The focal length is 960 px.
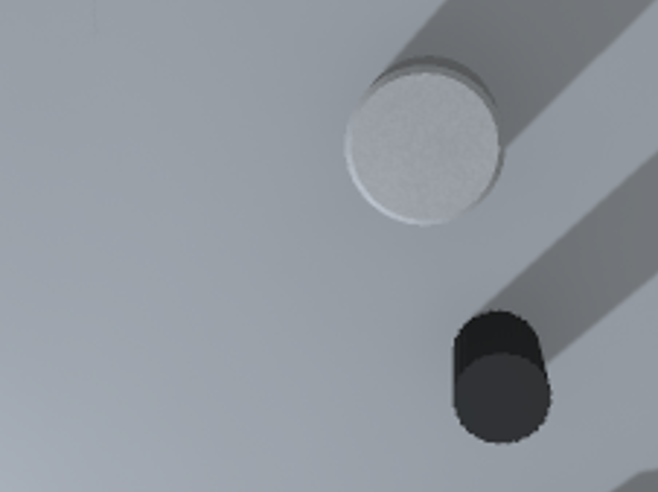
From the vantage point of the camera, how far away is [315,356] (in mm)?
192

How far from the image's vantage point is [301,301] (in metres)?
0.190

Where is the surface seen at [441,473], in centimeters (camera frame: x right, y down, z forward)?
(2.3, 4.7, 19.6)

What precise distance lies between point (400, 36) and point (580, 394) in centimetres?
7.9

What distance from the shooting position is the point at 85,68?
18.3cm

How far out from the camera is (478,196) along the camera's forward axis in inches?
6.09

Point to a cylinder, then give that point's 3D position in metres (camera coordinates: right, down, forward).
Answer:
(426, 141), at (0.016, -0.017, 0.153)

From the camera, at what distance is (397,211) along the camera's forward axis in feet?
0.515

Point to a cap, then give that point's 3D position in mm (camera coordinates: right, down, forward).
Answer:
[499,379], at (30, 23, 164)

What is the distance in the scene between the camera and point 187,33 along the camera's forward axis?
0.179 metres

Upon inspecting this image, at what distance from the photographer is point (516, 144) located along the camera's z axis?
0.578 ft

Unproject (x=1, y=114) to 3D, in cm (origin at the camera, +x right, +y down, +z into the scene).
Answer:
(-6.2, -2.5, 18.8)

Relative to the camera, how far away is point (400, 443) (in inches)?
7.68
